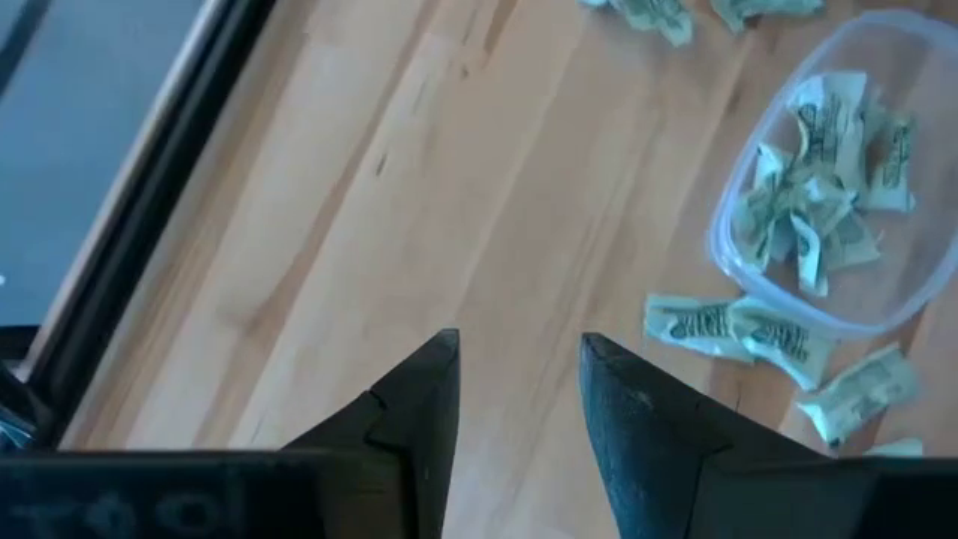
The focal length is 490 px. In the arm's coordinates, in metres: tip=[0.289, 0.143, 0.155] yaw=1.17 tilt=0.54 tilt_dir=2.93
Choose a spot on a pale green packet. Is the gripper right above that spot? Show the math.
Pale green packet: pixel (686, 321)
Going straight down, the gripper lands at: (535, 360)
Offset right in the picture ≈ 0.079 m
Offset up in the picture ≈ 0.019 m
Picture right, in the arm's axes = (cos(yaw), sin(yaw)) = (cos(1.17), sin(1.17)) = (0.390, 0.921)
Picture up, in the arm's axes = (-sin(yaw), cos(yaw)) = (-0.921, 0.390)
Move = offset right × picture right + offset up × picture up = 0.079 × (0.390, 0.921) + 0.019 × (-0.921, 0.390) = (0.013, 0.080) m
Target = tip + move = (0.289, 0.143) + (0.013, 0.080) = (0.302, 0.223) m
Length of the move = √(0.013² + 0.080²) = 0.081 m
Lined up (within 0.02 m)? 0.081 ≥ 0.02, so no
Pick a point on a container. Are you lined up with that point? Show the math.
Container: pixel (895, 45)
Going straight down, the gripper lands at: (535, 360)
Offset right in the picture ≈ 0.201 m
Offset up in the picture ≈ 0.168 m
Picture right, in the arm's axes = (cos(yaw), sin(yaw)) = (cos(1.17), sin(1.17)) = (0.390, 0.921)
Picture up, in the arm's axes = (-sin(yaw), cos(yaw)) = (-0.921, 0.390)
Move = offset right × picture right + offset up × picture up = 0.201 × (0.390, 0.921) + 0.168 × (-0.921, 0.390) = (-0.076, 0.251) m
Target = tip + move = (0.289, 0.143) + (-0.076, 0.251) = (0.213, 0.394) m
Length of the move = √((-0.076)² + 0.251²) = 0.262 m
Lined up (within 0.02 m)? 0.262 ≥ 0.02, so no
